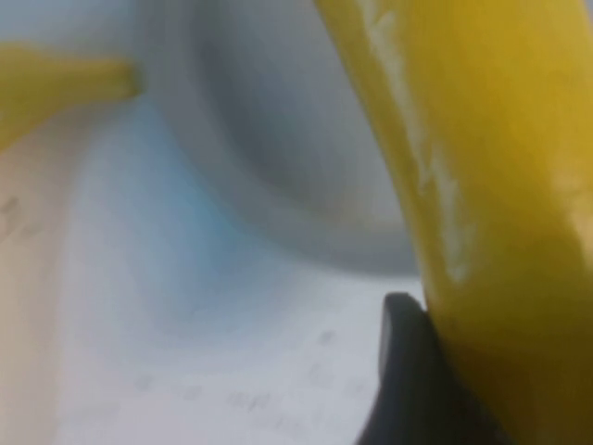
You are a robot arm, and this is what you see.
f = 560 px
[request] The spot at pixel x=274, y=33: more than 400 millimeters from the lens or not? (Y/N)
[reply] N
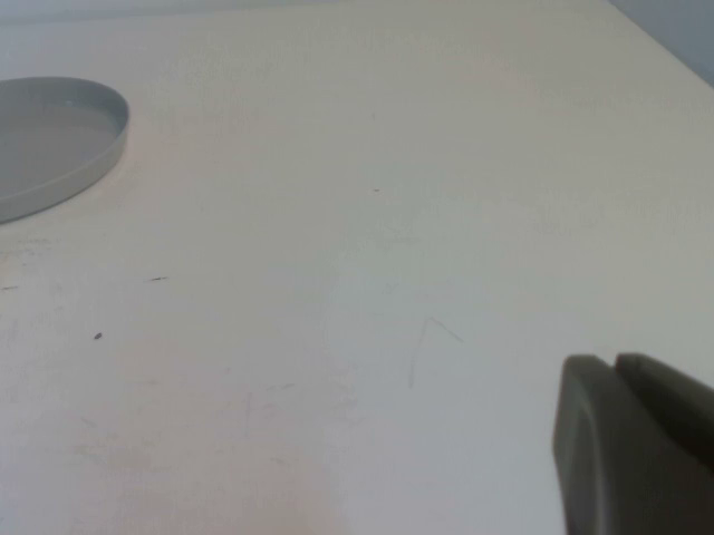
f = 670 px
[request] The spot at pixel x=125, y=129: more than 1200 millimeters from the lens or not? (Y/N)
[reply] N
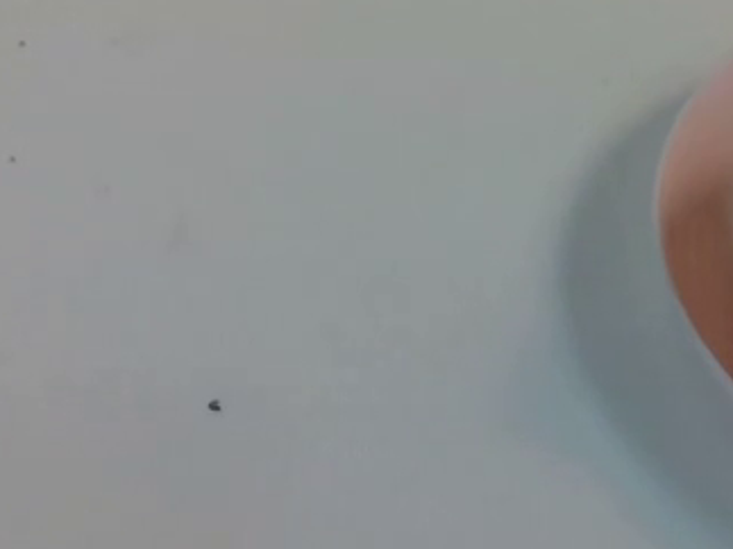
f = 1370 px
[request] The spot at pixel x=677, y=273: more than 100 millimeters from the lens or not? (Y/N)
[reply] Y
